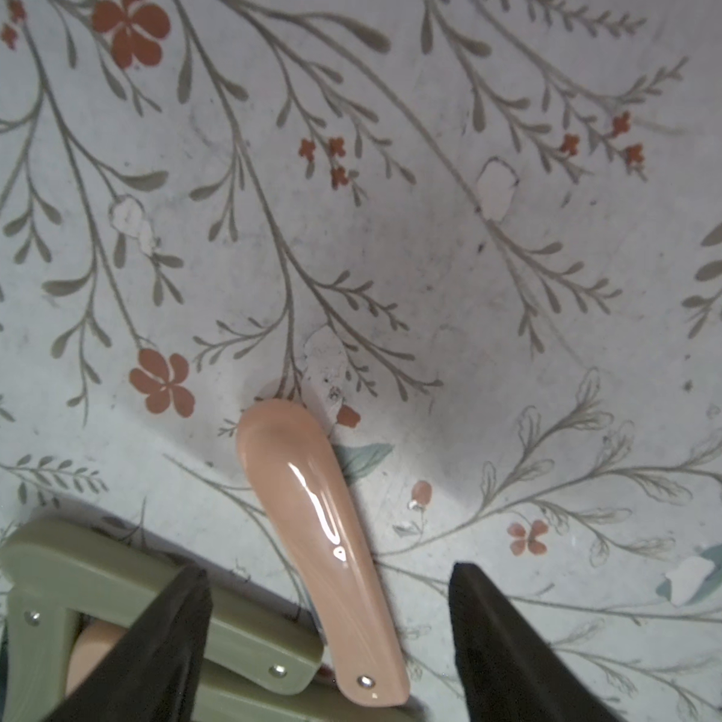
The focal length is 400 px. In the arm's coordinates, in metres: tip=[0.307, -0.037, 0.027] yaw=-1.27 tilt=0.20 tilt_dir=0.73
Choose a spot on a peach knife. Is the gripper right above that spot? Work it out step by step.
Peach knife: pixel (289, 459)
Going straight down, the gripper lands at: (343, 548)
Offset right in the picture ≈ -0.013 m
Offset up in the picture ≈ 0.026 m
Picture right, in the arm's axes = (cos(yaw), sin(yaw)) = (cos(-1.27), sin(-1.27)) = (0.296, -0.955)
Picture up, in the arm's axes = (-sin(yaw), cos(yaw)) = (0.955, 0.296)
Move = offset right · picture right + offset up · picture up = -0.013 · (0.296, -0.955) + 0.026 · (0.955, 0.296) = (0.021, 0.020) m
Target = tip + move = (0.307, -0.037) + (0.021, 0.020) = (0.328, -0.017) m
Distance to move = √(0.021² + 0.020²) = 0.029 m
Lined up (within 0.02 m)? 0.029 ≥ 0.02, so no
